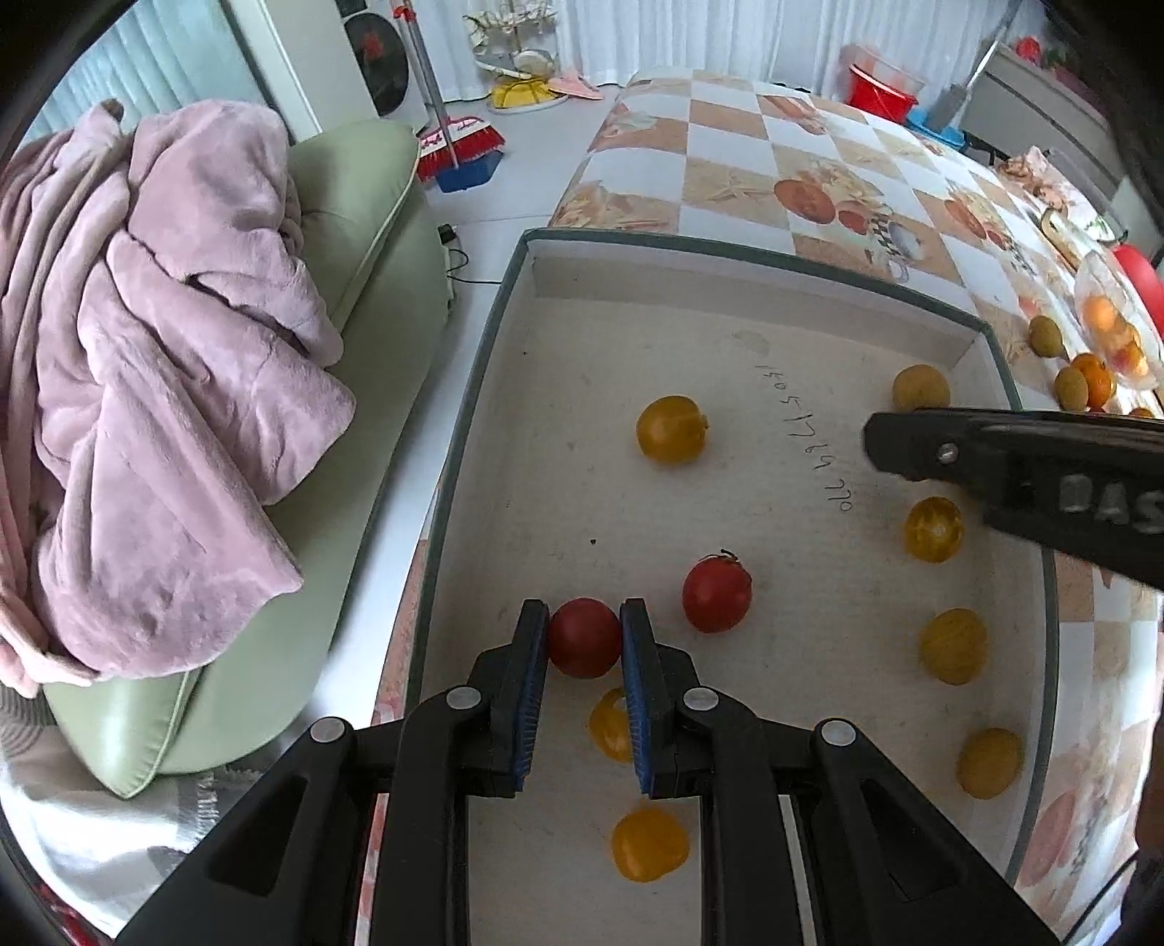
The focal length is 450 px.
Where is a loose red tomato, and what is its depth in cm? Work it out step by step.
Pixel: (716, 593)
Endpoints: (685, 617), (747, 570)
Span in pixels = sqrt((747 - 685)**2 + (617 - 570)**2) = 78 px
True span ~ 2.1 cm
Distance from the camera = focal length * true span / span in pixels = 450 * 2.1 / 78 = 12.1 cm
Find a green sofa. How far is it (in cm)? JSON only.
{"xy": [364, 218], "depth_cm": 43.9}
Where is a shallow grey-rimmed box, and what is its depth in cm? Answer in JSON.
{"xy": [473, 407], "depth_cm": 12.1}
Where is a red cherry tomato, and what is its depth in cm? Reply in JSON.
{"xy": [583, 640], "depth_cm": 10.8}
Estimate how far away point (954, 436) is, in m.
0.08
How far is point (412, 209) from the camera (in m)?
0.54
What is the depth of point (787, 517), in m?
0.14
